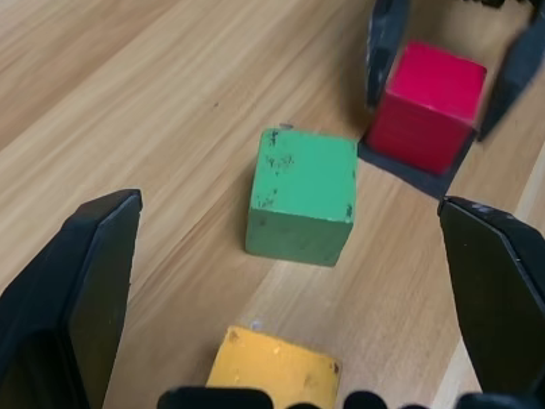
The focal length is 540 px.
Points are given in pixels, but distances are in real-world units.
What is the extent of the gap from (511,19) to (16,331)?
1.110 feet

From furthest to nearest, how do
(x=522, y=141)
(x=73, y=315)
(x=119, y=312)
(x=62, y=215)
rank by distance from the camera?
(x=522, y=141)
(x=62, y=215)
(x=119, y=312)
(x=73, y=315)

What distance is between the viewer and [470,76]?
23.9cm

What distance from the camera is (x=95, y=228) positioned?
97mm

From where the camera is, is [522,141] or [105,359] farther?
[522,141]

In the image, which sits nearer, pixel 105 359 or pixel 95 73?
pixel 105 359

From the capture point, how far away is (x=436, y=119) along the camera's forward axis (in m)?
0.23

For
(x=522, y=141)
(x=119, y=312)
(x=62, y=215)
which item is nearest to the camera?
(x=119, y=312)

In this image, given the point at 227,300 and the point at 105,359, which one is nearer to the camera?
the point at 105,359

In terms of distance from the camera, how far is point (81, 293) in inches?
3.29

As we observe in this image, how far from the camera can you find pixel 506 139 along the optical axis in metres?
0.27

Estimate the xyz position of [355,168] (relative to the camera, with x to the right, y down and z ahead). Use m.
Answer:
(0.032, -0.014, 0.207)

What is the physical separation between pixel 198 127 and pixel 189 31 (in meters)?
0.07

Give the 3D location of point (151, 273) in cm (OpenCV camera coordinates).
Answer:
(-5.0, 2.8, 21.8)

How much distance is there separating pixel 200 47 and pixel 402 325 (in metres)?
0.18

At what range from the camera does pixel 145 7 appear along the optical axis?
0.31 metres

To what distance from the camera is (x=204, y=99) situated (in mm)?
273

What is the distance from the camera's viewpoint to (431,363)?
20.7 centimetres

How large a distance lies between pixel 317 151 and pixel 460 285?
10.8 cm

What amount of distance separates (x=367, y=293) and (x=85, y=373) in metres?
0.15

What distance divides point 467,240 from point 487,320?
0.02m

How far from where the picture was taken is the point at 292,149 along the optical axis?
20.9 centimetres

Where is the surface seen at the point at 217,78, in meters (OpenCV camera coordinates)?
(-0.029, -0.067, 0.282)
